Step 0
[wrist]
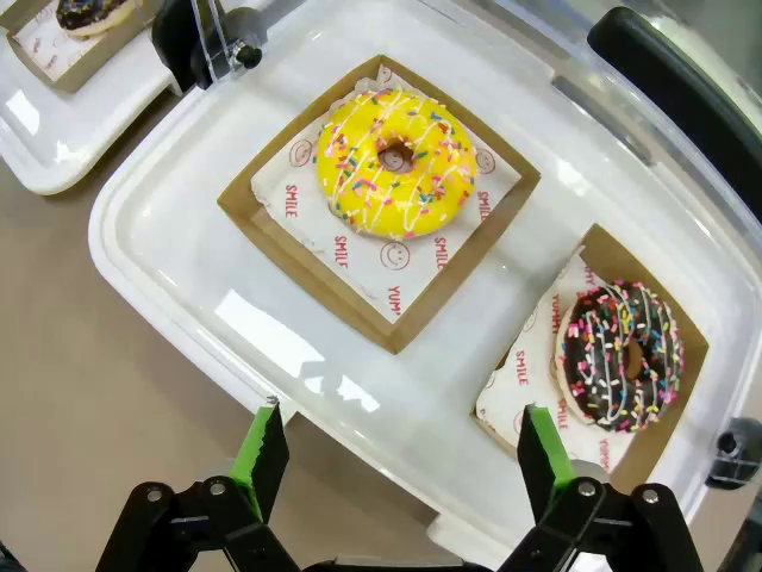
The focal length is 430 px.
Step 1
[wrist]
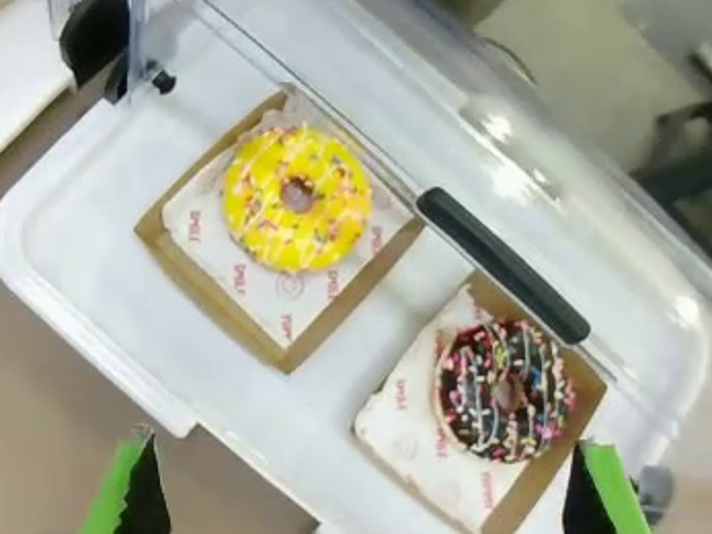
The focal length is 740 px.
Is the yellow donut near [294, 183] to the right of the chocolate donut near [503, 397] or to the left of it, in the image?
Left.
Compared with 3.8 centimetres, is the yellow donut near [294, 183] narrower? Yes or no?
No.
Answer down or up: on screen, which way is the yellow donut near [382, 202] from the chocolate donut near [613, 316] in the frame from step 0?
Up.
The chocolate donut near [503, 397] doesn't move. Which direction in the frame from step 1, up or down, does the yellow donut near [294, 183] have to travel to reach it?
Down.
